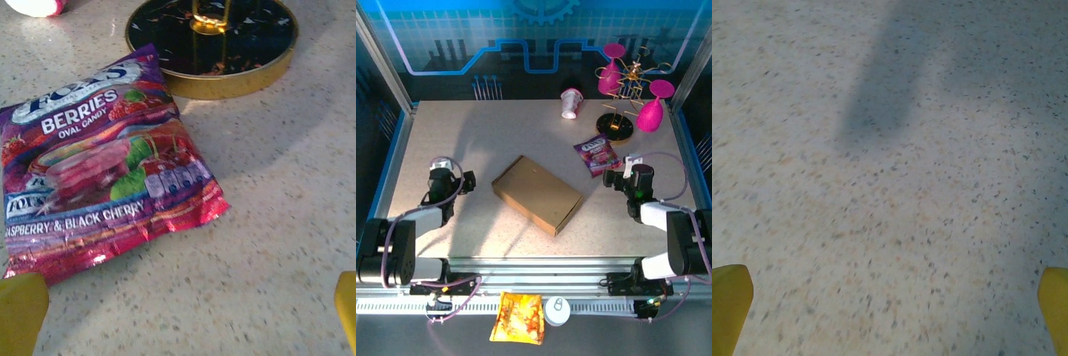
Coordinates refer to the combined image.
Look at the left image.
[request] fingertips to the purple candy packet at pixel x=96, y=182, forward component along the gripper's pointing direction only, in mm?
[reply] 66
[request] Does the purple candy packet at pixel x=96, y=182 lie left or right of the jaws?
[reply] left
[request] From the wrist camera's point of view, how high or low is the purple candy packet at pixel x=96, y=182 relative to the gripper's aim, in mm?
[reply] up 5
